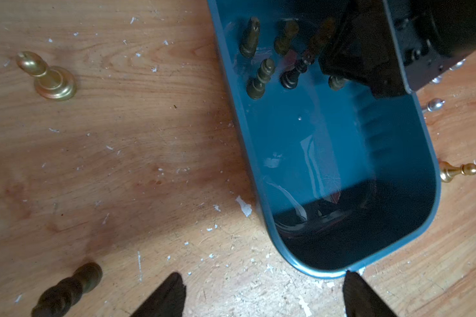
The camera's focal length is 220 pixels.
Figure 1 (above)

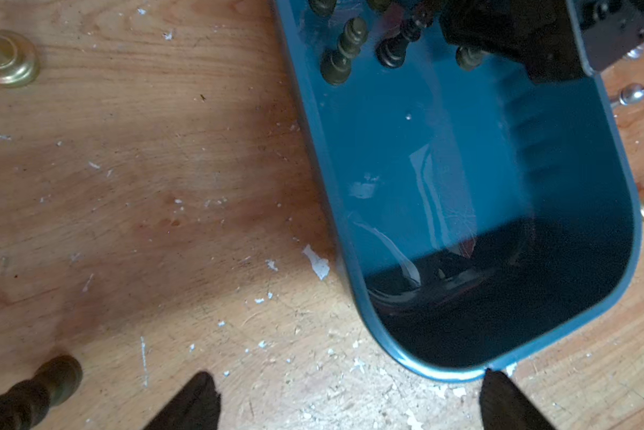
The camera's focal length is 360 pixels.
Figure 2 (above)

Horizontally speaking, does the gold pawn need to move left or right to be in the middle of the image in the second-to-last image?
right
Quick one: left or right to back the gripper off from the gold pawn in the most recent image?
right
